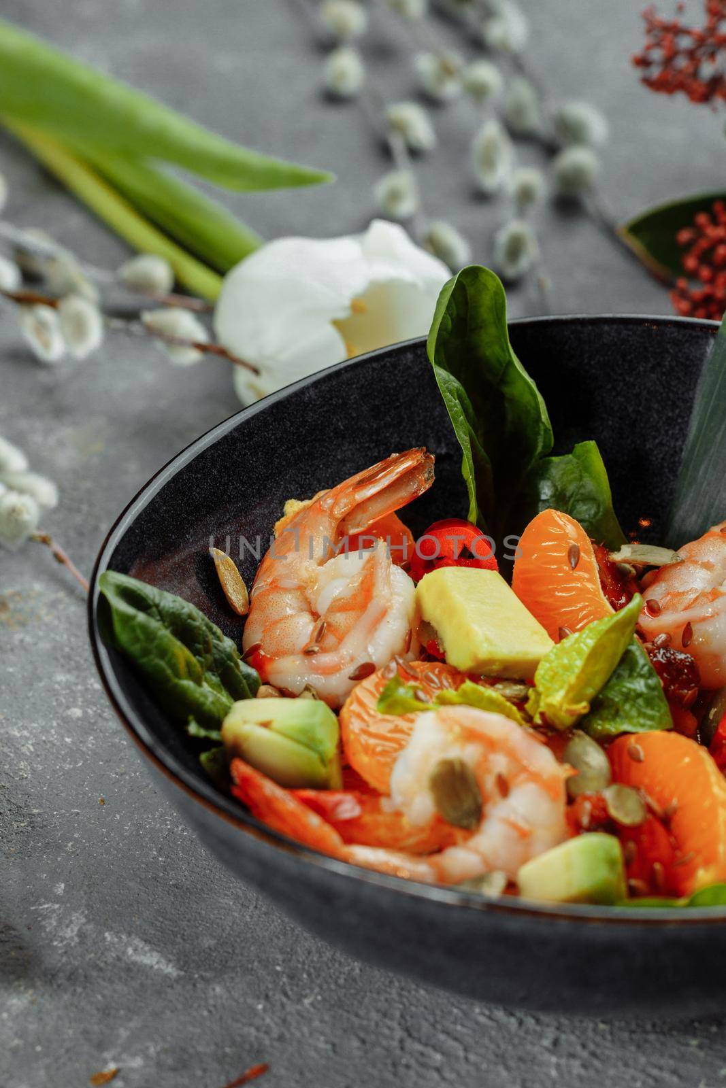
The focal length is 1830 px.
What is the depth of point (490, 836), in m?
0.377
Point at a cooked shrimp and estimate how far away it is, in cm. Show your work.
Position in the image: (414, 810)
Opposite edges: (254, 814), (564, 788)
Size in the image = √((564 − 254)² + (814 − 788)²) = 311 px
Physical size ≈ 6.6 cm
Depth = focal length × physical size ÷ size in the image = 1830 × 6.6 ÷ 311 = 38.8 cm
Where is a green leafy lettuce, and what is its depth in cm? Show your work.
Position in the image: (508, 420)
Opposite edges: (443, 287), (609, 547)
Size in the image = √((609 − 443)² + (547 − 287)²) = 308 px
Physical size ≈ 8.2 cm
Depth = focal length × physical size ÷ size in the image = 1830 × 8.2 ÷ 308 = 48.7 cm
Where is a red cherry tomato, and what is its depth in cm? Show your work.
Position in the image: (452, 549)
Opposite edges: (414, 553), (492, 543)
Size in the image = √((492 − 414)² + (553 − 543)²) = 79 px
Physical size ≈ 2.1 cm
Depth = focal length × physical size ÷ size in the image = 1830 × 2.1 ÷ 79 = 48.6 cm
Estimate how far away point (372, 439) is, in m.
0.492
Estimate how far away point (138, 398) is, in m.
0.645
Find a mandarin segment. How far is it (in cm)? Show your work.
Position in the image: (386, 728)
Opposite edges: (352, 766), (429, 661)
Size in the image = √((429 − 352)² + (766 − 661)²) = 130 px
Physical size ≈ 2.9 cm
Depth = focal length × physical size ÷ size in the image = 1830 × 2.9 ÷ 130 = 40.8 cm
